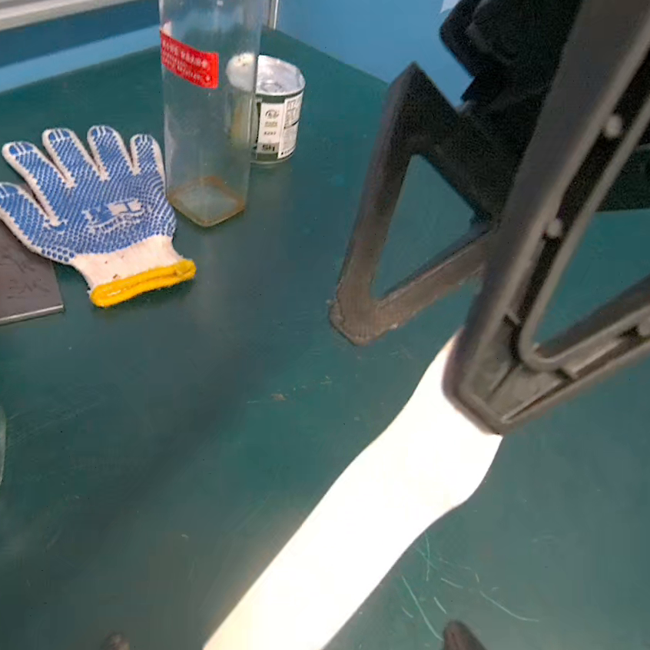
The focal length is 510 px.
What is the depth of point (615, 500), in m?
0.30
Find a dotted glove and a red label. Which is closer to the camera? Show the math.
Dotted glove: at (92, 209), depth ≈ 38.1 cm
Red label: at (210, 81), depth ≈ 33.7 cm
Depths: 33.7 < 38.1
Answer: red label
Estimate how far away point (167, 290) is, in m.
0.35
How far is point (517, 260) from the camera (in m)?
0.08
